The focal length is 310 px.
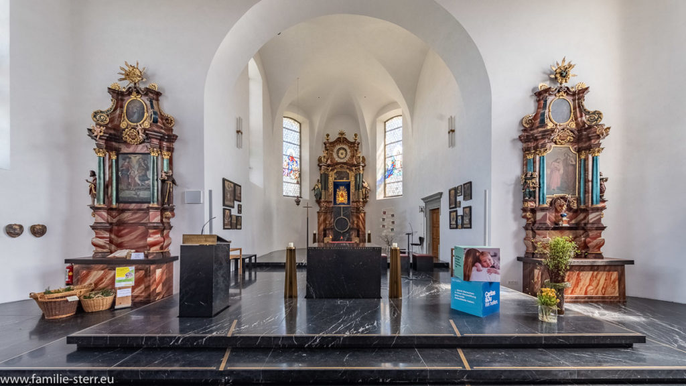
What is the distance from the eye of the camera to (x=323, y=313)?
411 centimetres

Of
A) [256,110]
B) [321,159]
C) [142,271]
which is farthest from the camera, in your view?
[321,159]

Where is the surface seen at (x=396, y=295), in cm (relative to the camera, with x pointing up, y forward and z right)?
(-161, 491, 85)

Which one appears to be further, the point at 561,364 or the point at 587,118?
the point at 587,118

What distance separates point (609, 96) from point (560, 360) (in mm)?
5846

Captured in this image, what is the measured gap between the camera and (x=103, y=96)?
20.2 feet

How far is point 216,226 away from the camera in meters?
6.59

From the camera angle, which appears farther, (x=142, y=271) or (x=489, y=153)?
(x=489, y=153)

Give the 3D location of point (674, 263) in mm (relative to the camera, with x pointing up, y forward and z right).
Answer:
(-1276, 5660, 5992)

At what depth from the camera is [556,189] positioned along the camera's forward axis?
6.04m

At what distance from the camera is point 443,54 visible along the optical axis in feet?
24.5

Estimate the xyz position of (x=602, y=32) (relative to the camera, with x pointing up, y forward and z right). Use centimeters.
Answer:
(326, 638, 528)

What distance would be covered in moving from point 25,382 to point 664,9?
10880mm

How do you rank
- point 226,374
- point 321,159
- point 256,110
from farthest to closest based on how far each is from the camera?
point 321,159
point 256,110
point 226,374

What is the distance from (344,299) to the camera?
4828mm

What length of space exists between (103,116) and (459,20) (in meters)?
7.04

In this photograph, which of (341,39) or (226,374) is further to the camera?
(341,39)

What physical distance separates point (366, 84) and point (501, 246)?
947 centimetres

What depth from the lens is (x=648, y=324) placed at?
4395mm

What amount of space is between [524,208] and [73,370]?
687 cm

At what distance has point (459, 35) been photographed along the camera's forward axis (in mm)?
6617

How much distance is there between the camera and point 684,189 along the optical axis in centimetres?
561

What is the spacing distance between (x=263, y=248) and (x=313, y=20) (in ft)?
25.2
